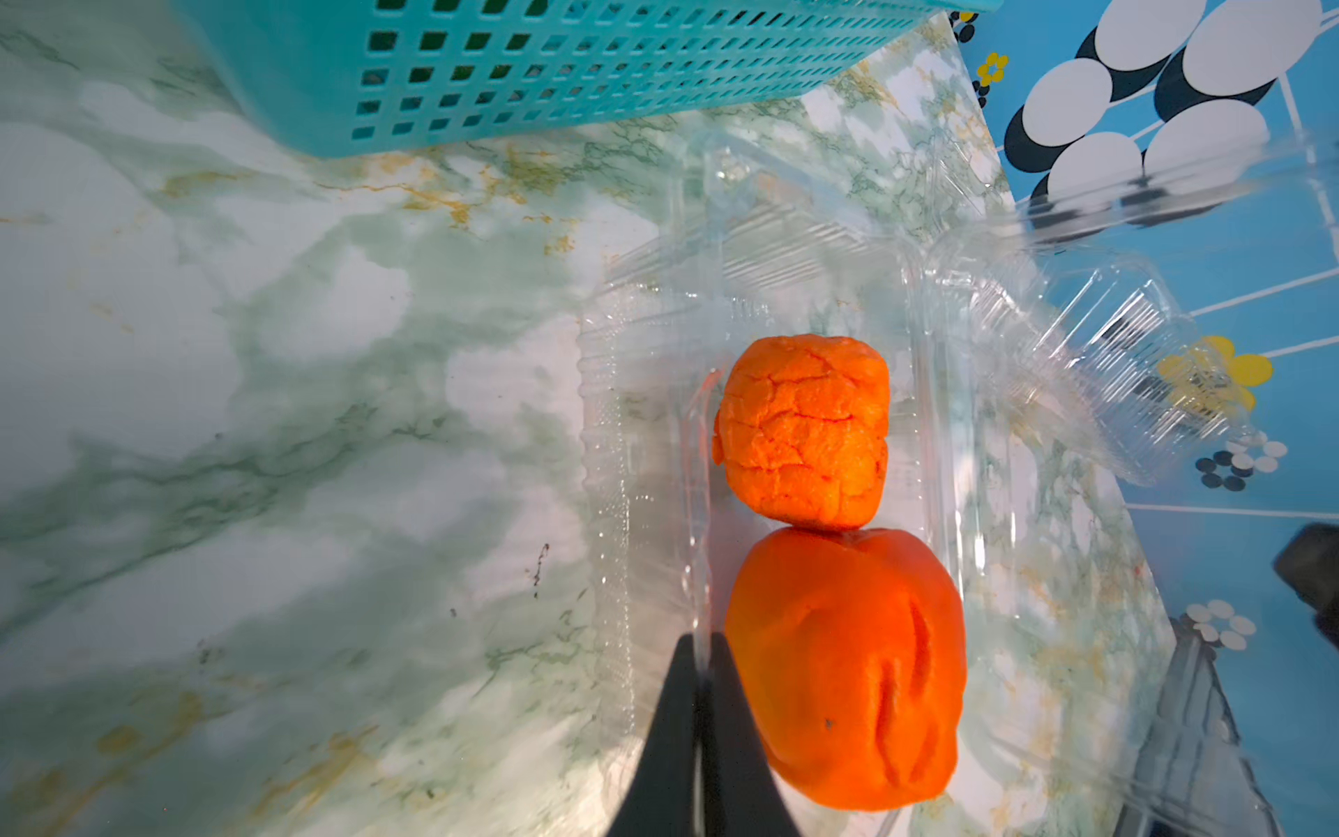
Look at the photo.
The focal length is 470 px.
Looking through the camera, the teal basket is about 0.109 meters away.
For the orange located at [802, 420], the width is 0.054 meters.
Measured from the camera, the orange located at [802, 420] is 0.146 meters away.
